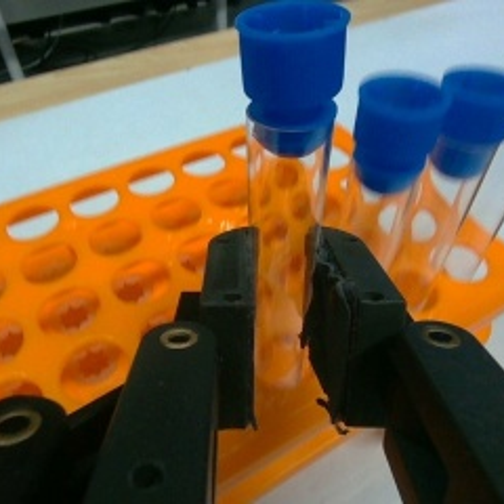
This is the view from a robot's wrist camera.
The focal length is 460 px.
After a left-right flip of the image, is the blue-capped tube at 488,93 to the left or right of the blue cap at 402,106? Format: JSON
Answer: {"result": "left"}
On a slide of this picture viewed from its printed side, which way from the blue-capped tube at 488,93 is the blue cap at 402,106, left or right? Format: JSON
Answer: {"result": "left"}
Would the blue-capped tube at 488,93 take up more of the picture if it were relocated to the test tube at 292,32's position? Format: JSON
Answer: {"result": "yes"}
